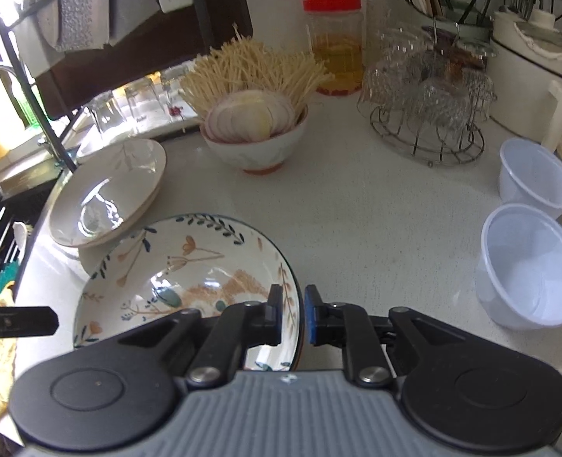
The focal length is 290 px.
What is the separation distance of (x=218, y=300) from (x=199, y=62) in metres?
0.26

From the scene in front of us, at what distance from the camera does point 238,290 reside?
218 mm

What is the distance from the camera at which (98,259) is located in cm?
27.8

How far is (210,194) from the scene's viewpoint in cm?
31.6

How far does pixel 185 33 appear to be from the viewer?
328 millimetres

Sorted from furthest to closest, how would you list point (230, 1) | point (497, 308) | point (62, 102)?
point (62, 102), point (230, 1), point (497, 308)

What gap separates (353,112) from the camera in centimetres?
39.0

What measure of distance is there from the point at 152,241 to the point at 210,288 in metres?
0.07

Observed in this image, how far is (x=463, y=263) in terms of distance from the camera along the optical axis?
0.732 feet

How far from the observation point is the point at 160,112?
0.43 meters

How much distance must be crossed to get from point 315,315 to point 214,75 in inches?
10.93

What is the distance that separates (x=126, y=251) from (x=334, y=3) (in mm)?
421

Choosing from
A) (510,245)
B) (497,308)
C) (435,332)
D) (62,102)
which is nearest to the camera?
(435,332)

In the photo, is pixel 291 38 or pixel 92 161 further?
pixel 291 38

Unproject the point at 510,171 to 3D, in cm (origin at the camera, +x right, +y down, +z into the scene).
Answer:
(23.7, -5.7, 22.3)

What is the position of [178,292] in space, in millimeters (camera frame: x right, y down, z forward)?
(-85, 53, 224)

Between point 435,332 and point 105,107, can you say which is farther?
point 105,107

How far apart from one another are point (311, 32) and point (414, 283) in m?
0.39

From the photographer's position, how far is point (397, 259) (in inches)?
9.33

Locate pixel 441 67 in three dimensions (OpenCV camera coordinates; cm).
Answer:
(16.1, -16.3, 22.4)

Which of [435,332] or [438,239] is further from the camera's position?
[438,239]

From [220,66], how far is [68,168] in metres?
0.32

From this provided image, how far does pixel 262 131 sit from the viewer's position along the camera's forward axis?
258 mm
